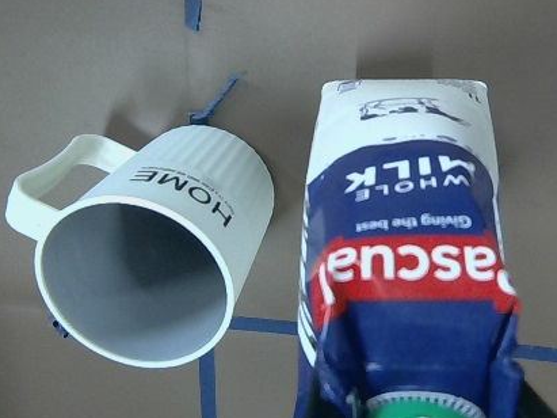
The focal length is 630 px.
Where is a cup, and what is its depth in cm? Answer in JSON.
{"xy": [144, 261], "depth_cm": 32.2}
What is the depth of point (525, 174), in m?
0.329
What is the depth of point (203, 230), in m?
0.249
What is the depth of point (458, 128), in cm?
19.8
